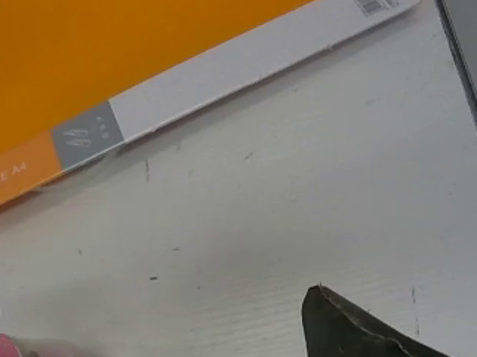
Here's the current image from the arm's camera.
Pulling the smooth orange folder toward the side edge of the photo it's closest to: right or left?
left

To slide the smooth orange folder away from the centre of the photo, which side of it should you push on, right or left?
right

